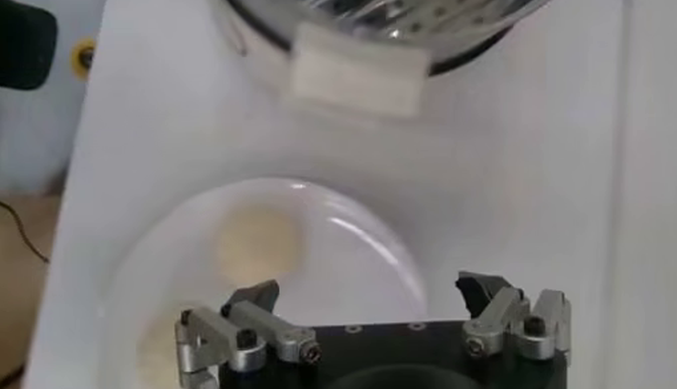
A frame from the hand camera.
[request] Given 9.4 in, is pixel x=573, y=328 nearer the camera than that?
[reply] no
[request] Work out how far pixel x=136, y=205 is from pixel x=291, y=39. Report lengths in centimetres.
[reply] About 23.8 cm apart.
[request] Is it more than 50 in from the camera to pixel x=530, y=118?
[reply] no
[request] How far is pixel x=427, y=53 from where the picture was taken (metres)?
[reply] Roughly 0.273 m.
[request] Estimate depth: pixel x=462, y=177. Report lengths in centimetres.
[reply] It's about 49.1 cm away.
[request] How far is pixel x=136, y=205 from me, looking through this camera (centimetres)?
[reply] It's 42.4 cm away.
